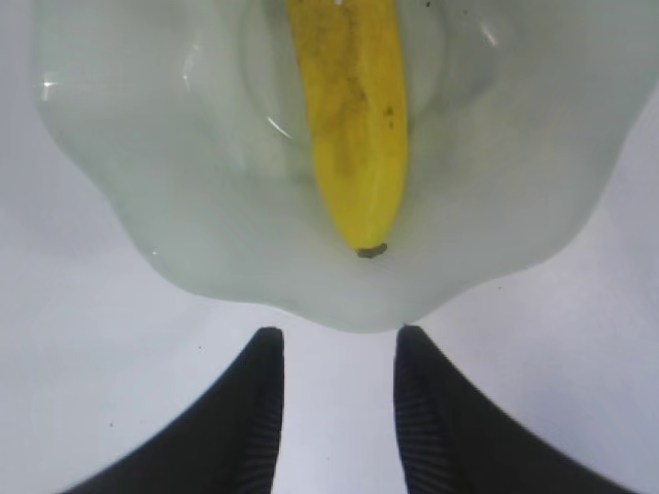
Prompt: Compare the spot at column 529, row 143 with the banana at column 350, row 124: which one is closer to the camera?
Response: the banana at column 350, row 124

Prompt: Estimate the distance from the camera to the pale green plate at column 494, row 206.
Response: 9.0 inches

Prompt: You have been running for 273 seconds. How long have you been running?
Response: 273 seconds

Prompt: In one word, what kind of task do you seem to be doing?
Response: Pick-and-place

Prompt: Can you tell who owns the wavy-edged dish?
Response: No, I can't tell.

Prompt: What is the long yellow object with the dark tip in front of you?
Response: It looks like a banana.

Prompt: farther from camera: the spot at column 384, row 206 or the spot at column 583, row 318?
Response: the spot at column 583, row 318

